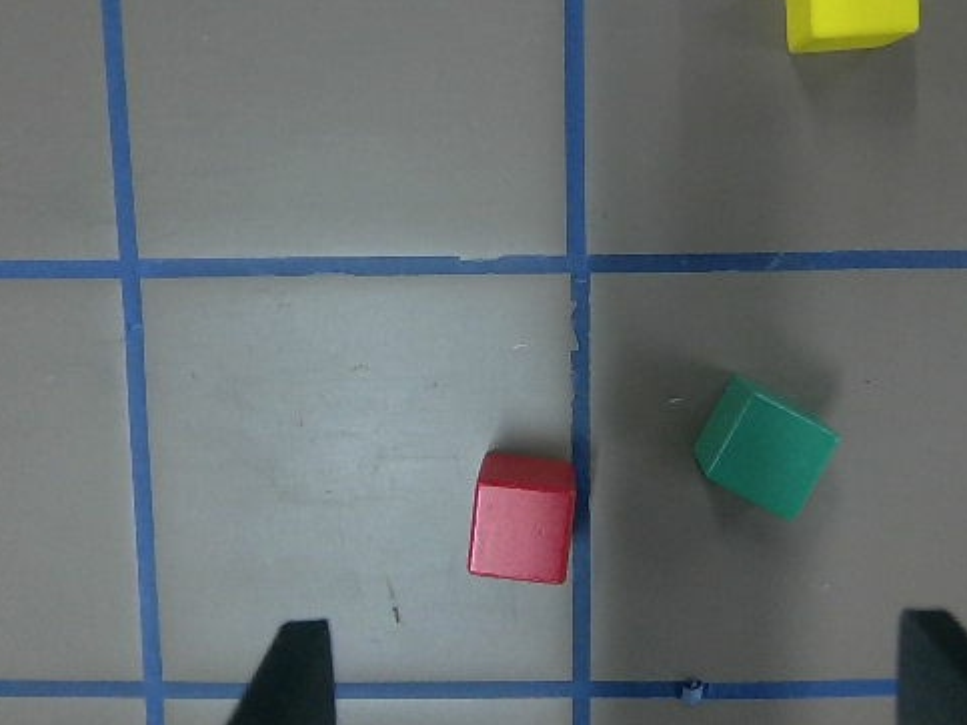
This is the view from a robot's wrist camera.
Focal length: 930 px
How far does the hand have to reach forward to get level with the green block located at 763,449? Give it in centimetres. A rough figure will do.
The green block located at 763,449: 29 cm.
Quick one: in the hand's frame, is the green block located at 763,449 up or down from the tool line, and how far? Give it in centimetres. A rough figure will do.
Go 5 cm down.
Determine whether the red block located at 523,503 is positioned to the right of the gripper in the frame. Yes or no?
No
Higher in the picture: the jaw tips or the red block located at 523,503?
The red block located at 523,503 is higher in the picture.
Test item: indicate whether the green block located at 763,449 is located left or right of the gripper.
Hmm, right.
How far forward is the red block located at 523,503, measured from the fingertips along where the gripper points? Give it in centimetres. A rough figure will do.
Looks like 29 cm.
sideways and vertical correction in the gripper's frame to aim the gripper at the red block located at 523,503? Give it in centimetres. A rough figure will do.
It's 2 cm left and 7 cm down.
